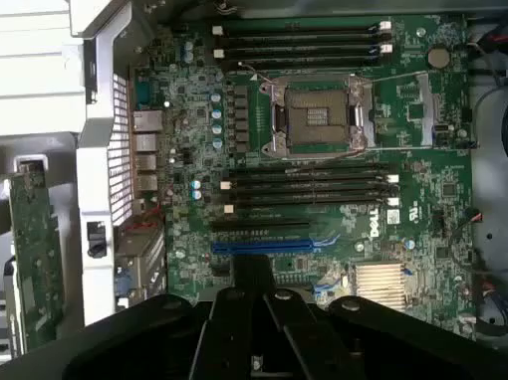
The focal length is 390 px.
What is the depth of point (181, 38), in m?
0.36
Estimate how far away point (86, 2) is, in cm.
21.1
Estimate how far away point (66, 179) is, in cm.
37.2
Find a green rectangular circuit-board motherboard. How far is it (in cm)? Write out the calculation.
Location: (313, 148)
Endpoints: (157, 183), (470, 174)
Size in the image = √((470 − 157)² + (183 − 174)²) = 313 px
Physical size ≈ 28.6 cm
Distance = focal length × physical size / size in the image = 390 × 28.6 / 313 = 35.6 cm
